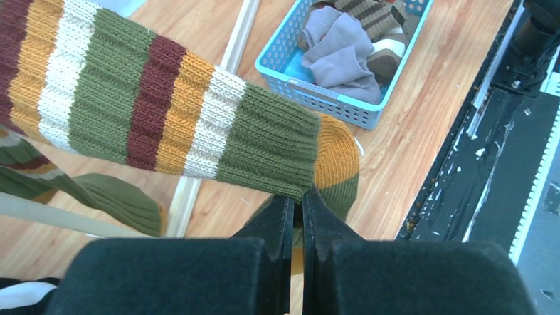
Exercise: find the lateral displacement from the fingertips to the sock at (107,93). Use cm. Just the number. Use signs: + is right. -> -6.0
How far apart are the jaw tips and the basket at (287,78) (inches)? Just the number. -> 13.0
